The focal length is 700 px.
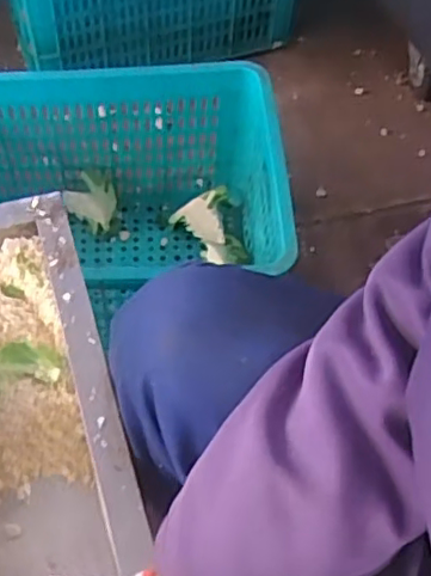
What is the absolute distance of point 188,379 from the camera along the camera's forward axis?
0.440 metres

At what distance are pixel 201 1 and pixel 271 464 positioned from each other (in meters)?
1.096

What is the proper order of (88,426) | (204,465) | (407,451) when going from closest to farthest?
1. (407,451)
2. (204,465)
3. (88,426)

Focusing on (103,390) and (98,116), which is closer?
(103,390)

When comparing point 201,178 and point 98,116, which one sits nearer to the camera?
point 98,116

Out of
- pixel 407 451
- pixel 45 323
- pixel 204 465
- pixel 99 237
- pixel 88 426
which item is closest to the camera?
pixel 407 451

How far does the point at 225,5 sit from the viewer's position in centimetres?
132.7

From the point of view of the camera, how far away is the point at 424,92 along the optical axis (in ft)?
4.572

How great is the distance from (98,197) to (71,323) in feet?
1.688

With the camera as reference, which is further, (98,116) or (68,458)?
(98,116)

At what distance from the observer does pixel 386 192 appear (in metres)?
1.264

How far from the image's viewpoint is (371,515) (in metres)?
0.371

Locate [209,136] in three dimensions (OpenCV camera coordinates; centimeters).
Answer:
(-1.2, -22.8, 107.9)

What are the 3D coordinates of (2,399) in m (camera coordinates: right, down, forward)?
(-0.183, 0.096, 0.584)

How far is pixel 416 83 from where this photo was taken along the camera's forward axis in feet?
4.586

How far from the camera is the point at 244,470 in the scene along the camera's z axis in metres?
0.386

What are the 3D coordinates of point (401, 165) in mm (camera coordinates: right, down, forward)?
(323, -216, 1310)

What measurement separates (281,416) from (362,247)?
82.7 centimetres

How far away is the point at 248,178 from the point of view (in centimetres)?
108.7

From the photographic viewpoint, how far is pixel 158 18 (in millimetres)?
1256

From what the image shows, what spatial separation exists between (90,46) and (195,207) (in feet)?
1.235

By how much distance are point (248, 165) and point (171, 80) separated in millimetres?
183

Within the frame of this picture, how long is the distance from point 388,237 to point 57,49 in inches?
25.39
